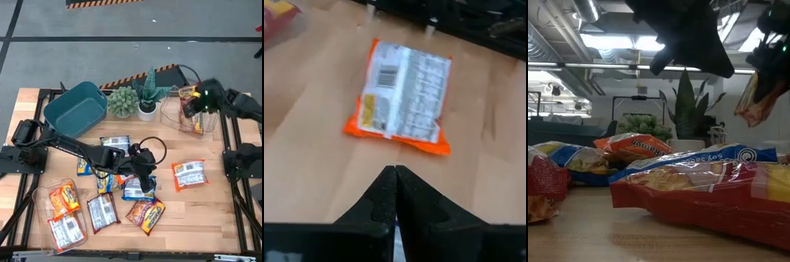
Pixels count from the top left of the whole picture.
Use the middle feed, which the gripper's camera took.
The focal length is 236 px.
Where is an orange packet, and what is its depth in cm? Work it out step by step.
Pixel: (401, 99)
Opposite edges: (397, 139), (417, 50)
Apparent size = sqrt((417 - 397)^2 + (139 - 50)^2) = 91 px
Real size ≈ 11.1 cm
Distance from the camera = focal length * real size / apparent size = 236 * 11.1 / 91 = 28.8 cm
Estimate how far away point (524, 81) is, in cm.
37.6
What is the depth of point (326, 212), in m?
0.237
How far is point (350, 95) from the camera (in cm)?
31.4
